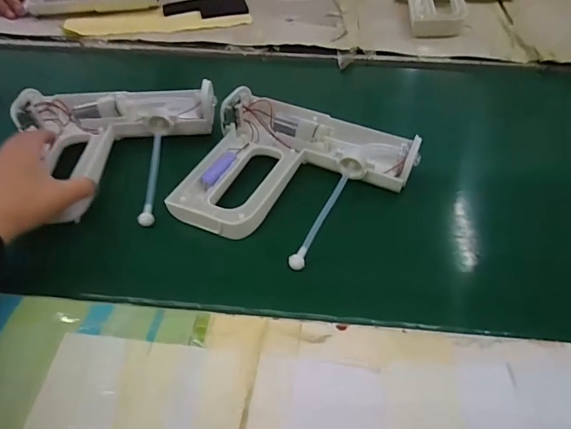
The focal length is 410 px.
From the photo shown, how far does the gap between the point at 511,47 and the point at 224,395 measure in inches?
23.86

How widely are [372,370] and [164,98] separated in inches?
15.09

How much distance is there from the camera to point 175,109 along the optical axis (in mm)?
471

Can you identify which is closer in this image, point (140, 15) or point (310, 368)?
point (310, 368)

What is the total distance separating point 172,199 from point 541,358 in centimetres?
33.3

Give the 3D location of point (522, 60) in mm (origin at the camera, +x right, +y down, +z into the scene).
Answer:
(325, -212, 558)

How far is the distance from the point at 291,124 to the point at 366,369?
26.6cm

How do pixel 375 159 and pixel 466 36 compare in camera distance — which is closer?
pixel 375 159

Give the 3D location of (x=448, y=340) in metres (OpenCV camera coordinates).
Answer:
(0.123, 0.095, 0.308)

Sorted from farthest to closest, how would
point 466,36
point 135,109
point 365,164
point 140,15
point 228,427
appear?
point 140,15 → point 466,36 → point 135,109 → point 365,164 → point 228,427

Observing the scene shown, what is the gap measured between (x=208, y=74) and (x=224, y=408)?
1.556 feet

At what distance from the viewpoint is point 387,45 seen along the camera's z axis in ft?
1.961

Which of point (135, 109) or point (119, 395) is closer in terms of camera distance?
point (119, 395)

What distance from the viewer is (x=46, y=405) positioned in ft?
0.919

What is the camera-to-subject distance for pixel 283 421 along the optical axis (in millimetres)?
276

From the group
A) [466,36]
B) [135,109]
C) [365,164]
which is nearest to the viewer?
[365,164]

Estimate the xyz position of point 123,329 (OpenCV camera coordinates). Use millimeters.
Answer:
(-127, 90, 317)

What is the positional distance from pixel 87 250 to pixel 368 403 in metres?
0.349

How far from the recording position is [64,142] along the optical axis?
0.446 meters

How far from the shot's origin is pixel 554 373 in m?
0.289

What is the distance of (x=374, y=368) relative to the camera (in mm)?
297

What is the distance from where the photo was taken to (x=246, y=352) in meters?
0.306

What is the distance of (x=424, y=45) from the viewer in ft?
1.971
